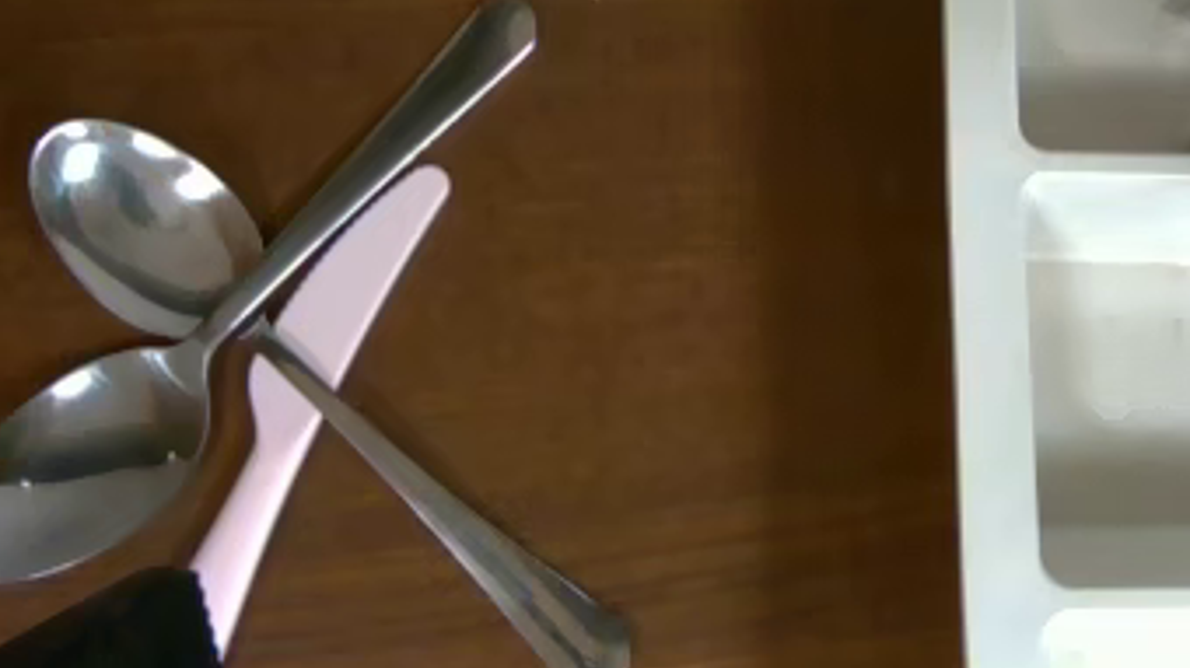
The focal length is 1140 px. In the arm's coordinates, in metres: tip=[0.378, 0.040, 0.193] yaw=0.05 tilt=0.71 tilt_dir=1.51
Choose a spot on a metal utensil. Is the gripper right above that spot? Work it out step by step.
Metal utensil: at (92, 452)
Going straight down, the gripper lands at: (680, 548)
Offset right in the image: about -0.141 m
Offset up in the image: about 0.021 m
Image right, in the arm's axes = (cos(yaw), sin(yaw)) = (cos(0.05), sin(0.05)) = (0.999, 0.050)
Image up, in the arm's axes = (-sin(yaw), cos(yaw)) = (-0.050, 0.999)
Move = offset right * image right + offset up * image up = -0.141 * (0.999, 0.050) + 0.021 * (-0.050, 0.999) = (-0.142, 0.014) m
Target = tip + move = (0.378, 0.040) + (-0.142, 0.014) = (0.236, 0.054) m
Length of the move = sqrt((-0.142)^2 + 0.014^2) = 0.143 m
Lined up (within 0.02 m)? 0.143 >= 0.02, so no
